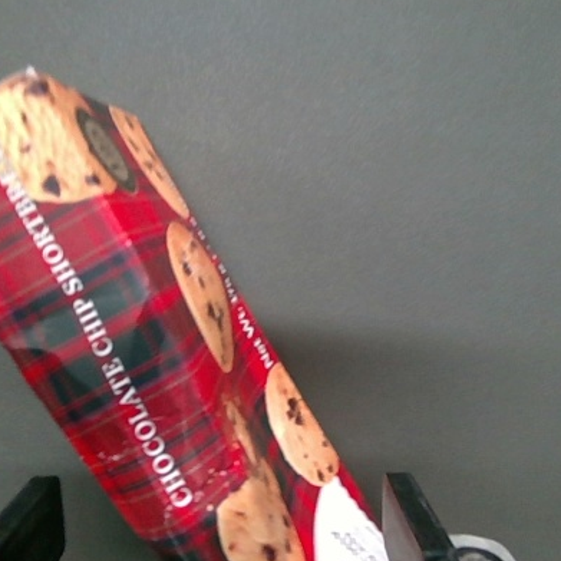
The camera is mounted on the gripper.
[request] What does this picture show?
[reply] It shows a red tartan package of chocolate chip shortbread against a plain grey surface, with parts of a gripper at the bottom edge.
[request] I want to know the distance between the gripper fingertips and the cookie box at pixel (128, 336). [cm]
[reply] About 6.4 cm.
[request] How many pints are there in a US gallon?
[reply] 8 pints
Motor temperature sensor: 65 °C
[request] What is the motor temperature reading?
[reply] 65 °C
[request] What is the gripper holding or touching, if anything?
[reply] Nothing clearly; the package is between its fingers.
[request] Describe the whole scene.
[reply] A red plaid package with pictures of chocolate chip cookies and white lettering lies at an angle on the left side of the view. The background is a plain grey surface with a soft shadow beside the package. Dark gripper parts show at the bottom left and bottom right.
